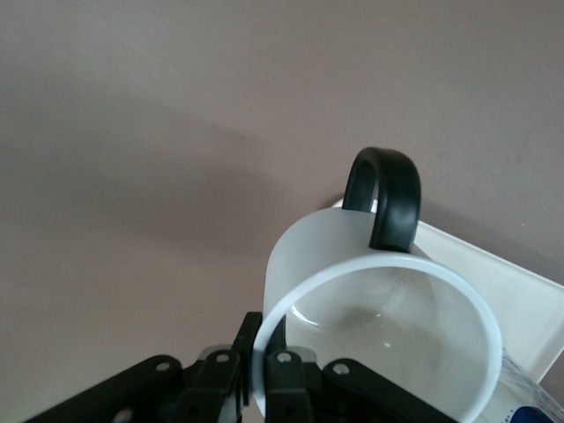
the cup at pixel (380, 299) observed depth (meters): 0.20
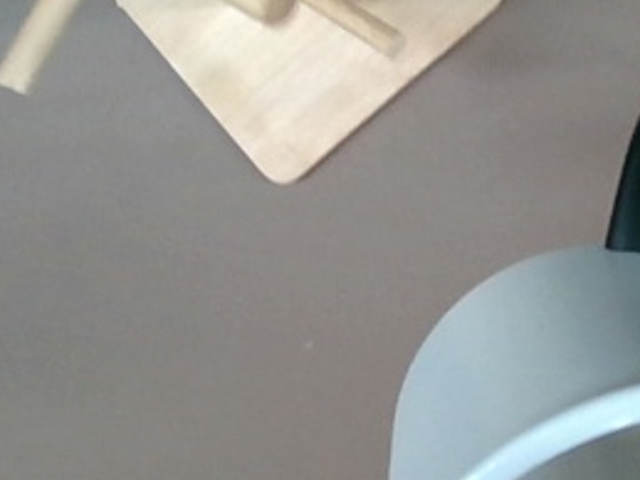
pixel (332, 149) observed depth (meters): 0.51
